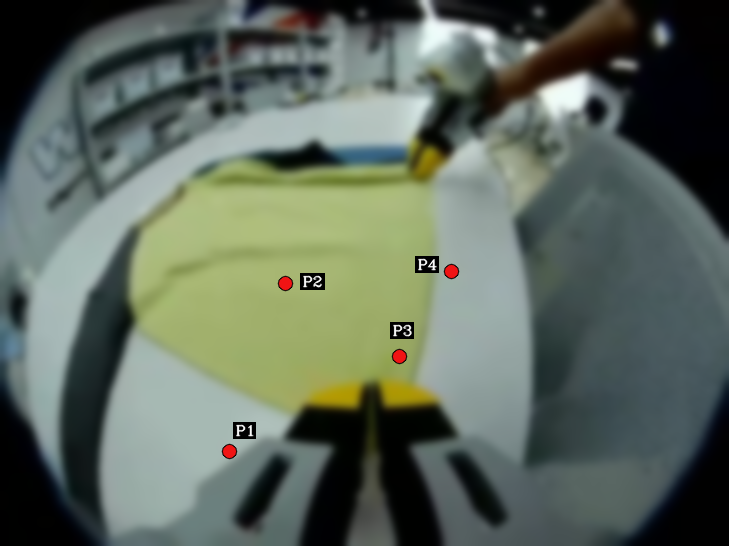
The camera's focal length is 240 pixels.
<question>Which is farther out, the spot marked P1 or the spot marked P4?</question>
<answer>the spot marked P4</answer>
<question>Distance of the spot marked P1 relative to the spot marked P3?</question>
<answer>roughly 11.6 centimetres</answer>
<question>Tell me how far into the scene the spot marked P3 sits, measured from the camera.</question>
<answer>roughly 13.6 centimetres</answer>
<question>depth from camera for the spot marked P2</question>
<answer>roughly 17.3 centimetres</answer>
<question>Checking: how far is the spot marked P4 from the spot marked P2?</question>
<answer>roughly 12.9 centimetres</answer>
